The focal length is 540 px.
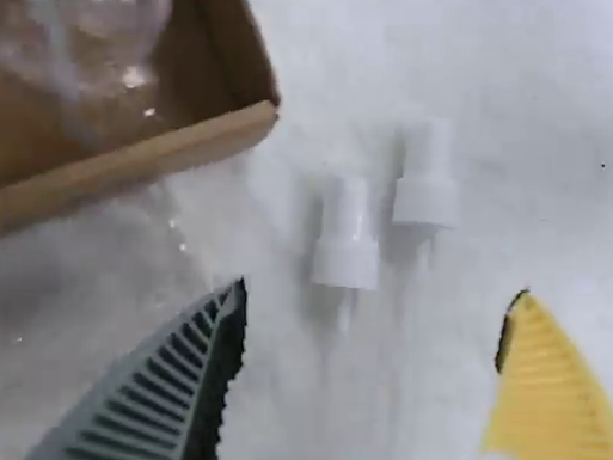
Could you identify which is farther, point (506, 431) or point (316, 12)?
point (316, 12)

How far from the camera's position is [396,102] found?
0.187 metres

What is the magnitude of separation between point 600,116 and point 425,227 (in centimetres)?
7.9

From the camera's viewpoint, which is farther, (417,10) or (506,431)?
(417,10)

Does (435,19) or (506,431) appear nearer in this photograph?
(506,431)

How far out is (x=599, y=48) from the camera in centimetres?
20.4

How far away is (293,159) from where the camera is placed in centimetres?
18.0

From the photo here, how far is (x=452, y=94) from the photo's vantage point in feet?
0.629

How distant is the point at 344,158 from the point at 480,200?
0.174 ft

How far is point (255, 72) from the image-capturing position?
0.514 feet

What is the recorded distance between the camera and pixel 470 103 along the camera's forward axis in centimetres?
19.4

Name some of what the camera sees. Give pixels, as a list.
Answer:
- box (212, 136)

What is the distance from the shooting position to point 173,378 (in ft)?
0.319

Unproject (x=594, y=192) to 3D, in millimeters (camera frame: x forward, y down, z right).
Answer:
(209, -14, 107)

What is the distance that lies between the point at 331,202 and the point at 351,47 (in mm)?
53

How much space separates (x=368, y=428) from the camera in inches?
7.69

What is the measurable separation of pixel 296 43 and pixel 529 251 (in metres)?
0.113

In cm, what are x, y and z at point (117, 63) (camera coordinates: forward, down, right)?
(16.8, -5.3, -6.0)
